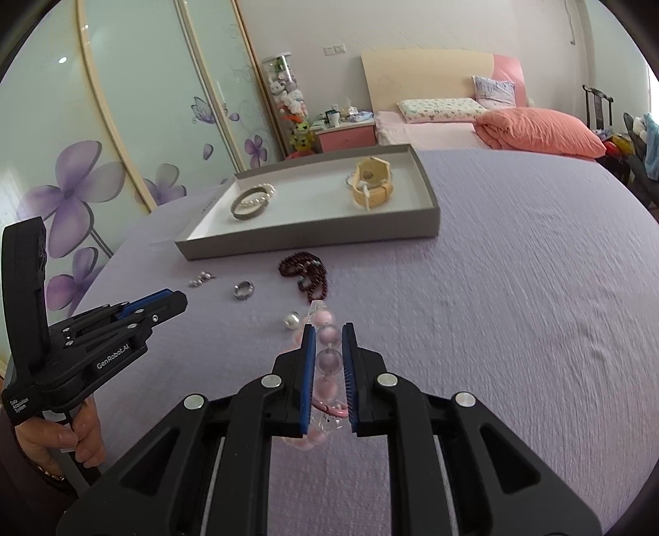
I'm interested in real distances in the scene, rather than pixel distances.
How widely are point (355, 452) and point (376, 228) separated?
19.4 cm

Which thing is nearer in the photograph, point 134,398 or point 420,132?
point 134,398

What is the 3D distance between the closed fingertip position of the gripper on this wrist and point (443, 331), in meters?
0.09

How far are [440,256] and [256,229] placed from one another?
18.9 cm

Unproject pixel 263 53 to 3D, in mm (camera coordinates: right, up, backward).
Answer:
(-571, 1866, -1572)

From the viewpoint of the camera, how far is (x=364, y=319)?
0.20 metres

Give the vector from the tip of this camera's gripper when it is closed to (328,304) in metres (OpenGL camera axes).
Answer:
(-0.001, 0.005, -0.085)

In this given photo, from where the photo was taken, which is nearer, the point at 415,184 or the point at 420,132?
the point at 415,184

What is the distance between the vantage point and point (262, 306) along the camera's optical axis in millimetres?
231

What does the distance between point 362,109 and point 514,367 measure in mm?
2295

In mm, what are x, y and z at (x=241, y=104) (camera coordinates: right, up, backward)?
(-635, 1188, -1505)

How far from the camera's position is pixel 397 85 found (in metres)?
1.65

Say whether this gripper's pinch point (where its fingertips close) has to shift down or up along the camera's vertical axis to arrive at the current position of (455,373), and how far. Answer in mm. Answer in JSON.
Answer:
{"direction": "down", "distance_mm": 35}

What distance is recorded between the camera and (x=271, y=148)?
1.98 m

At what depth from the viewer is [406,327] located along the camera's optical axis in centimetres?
18.1

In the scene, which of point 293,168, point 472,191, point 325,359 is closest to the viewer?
point 325,359

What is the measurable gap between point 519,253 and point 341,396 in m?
0.21

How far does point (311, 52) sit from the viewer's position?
157.6cm

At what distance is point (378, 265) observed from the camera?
0.769 ft

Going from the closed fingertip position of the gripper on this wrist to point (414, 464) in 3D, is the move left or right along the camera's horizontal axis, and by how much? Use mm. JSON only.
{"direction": "right", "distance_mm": 18}

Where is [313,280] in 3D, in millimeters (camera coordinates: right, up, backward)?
(-14, -12, -232)

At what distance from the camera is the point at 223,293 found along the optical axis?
0.841ft

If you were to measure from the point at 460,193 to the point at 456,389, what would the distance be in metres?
0.25

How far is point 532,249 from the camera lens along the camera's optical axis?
19.7cm

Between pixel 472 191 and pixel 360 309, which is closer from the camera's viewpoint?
pixel 360 309

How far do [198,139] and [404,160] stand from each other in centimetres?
124.5

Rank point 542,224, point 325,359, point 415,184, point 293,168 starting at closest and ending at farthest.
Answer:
point 325,359, point 542,224, point 415,184, point 293,168
